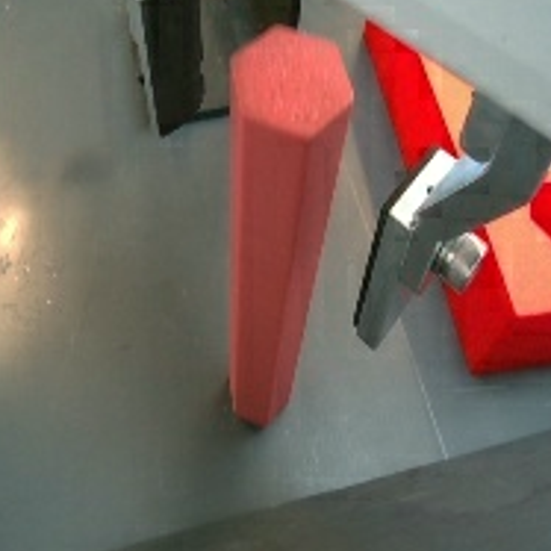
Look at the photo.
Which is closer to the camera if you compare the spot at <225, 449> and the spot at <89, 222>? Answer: The spot at <225, 449>.
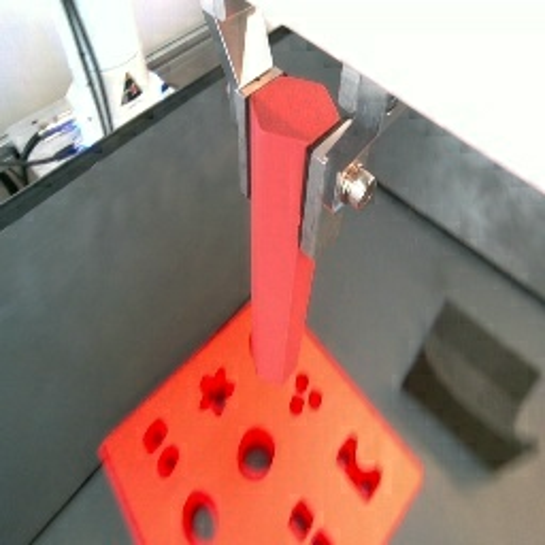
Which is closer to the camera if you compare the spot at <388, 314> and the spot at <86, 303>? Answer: The spot at <86, 303>.
